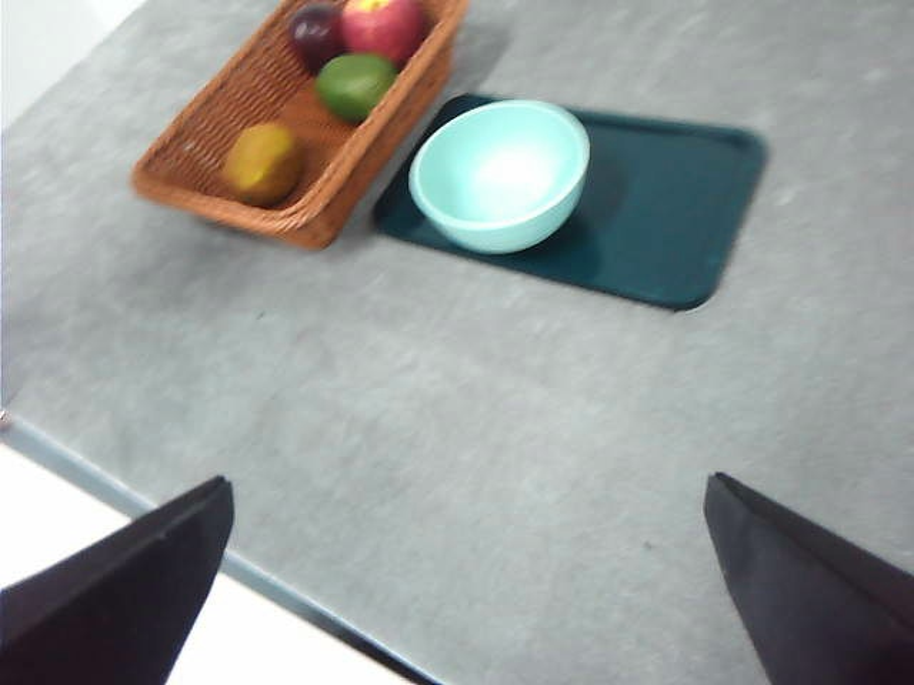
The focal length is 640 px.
Input: Find which of the mint-green bowl and the purple fruit near (316,34) lies farther from the camera.
a) the mint-green bowl b) the purple fruit
Output: b
Input: To grasp the mint-green bowl, what opening width is needed?
a) 240 mm b) 120 mm
Output: b
